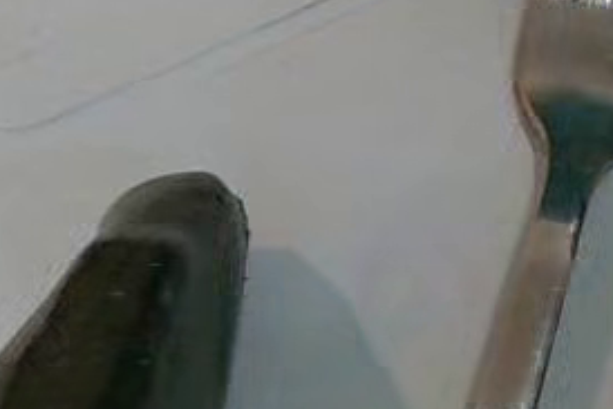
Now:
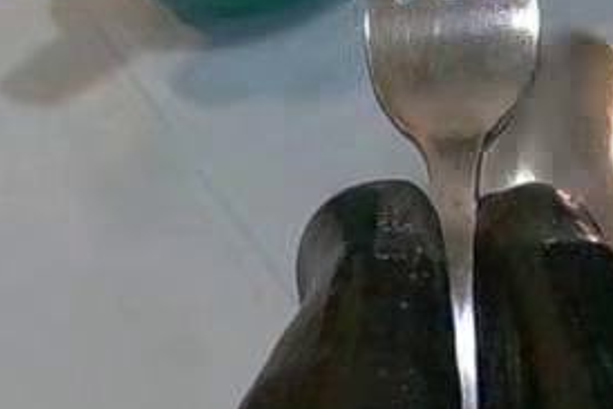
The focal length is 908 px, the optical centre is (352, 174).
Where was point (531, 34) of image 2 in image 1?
moved
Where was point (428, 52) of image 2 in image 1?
moved
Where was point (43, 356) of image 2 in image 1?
[420, 161]
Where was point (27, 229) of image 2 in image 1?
out of view
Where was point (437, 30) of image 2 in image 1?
moved
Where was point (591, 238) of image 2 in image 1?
on the gripper
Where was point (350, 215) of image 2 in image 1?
on the gripper
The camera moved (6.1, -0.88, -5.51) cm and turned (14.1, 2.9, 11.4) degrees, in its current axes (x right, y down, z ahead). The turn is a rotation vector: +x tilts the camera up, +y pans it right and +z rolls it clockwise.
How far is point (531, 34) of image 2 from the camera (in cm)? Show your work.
Match in image 1: it moved, so can't triangulate
Estimated depth ≈ 11.4 cm
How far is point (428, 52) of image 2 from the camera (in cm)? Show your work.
Match in image 1: it moved, so can't triangulate
Estimated depth ≈ 11.5 cm
